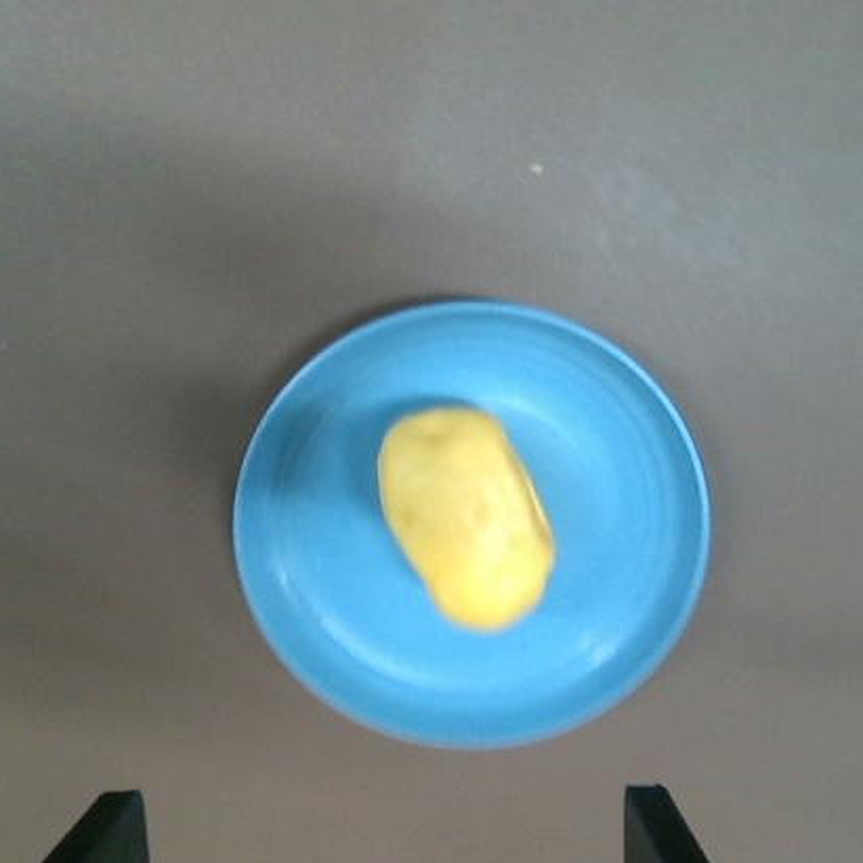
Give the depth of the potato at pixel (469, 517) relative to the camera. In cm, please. about 30cm
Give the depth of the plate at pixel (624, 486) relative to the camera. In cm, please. about 34cm
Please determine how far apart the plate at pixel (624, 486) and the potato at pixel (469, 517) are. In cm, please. about 8cm
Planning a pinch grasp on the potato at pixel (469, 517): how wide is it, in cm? about 6cm
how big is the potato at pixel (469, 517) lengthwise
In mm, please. about 89mm
